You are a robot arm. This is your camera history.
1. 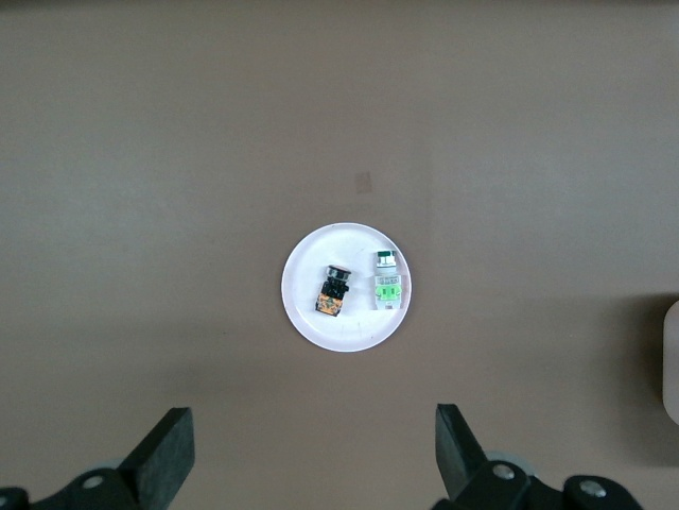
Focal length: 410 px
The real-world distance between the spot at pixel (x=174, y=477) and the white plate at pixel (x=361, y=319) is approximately 47.7cm.
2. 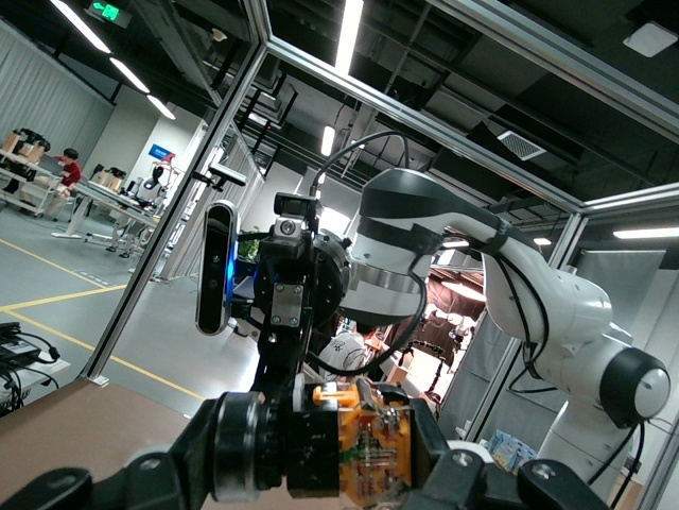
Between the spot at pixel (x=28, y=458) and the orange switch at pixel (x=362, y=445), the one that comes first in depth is the orange switch at pixel (x=362, y=445).
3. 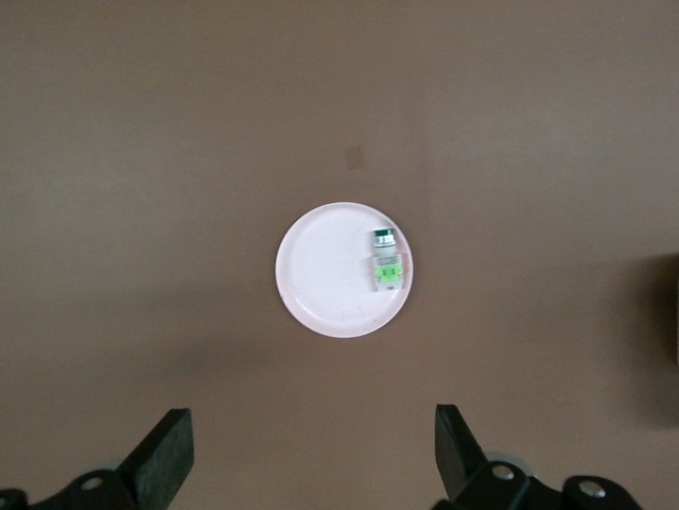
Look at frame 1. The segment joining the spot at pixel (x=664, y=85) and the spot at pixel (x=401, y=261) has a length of 45.3cm.
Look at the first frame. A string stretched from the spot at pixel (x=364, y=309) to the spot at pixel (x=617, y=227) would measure 38.8cm.
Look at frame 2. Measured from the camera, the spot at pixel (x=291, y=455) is 12.7cm away.
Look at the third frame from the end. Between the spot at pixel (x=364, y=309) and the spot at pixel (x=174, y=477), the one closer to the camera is the spot at pixel (x=174, y=477).
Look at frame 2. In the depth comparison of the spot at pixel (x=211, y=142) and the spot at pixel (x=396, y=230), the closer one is the spot at pixel (x=396, y=230).
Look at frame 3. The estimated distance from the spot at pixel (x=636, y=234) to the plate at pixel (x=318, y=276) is 44.3cm.
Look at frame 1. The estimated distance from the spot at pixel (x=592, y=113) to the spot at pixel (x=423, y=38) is 26.5cm.
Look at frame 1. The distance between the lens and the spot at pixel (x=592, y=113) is 58.6cm.
